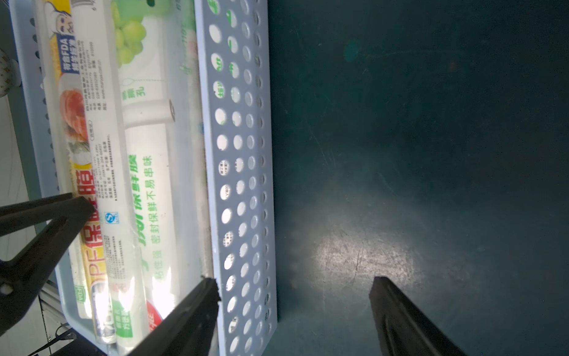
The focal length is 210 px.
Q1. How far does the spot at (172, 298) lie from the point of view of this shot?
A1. Approx. 15.2 centimeters.

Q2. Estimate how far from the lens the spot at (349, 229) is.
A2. Approx. 17.0 centimeters.

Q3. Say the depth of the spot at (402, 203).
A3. Approx. 15.1 centimeters.

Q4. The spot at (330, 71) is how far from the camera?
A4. Approx. 16.2 centimeters.

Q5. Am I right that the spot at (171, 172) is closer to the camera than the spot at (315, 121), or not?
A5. Yes.

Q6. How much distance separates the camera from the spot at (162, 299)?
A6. Approx. 15.1 centimeters.

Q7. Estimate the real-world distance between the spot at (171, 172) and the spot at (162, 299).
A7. Approx. 8.6 centimeters.

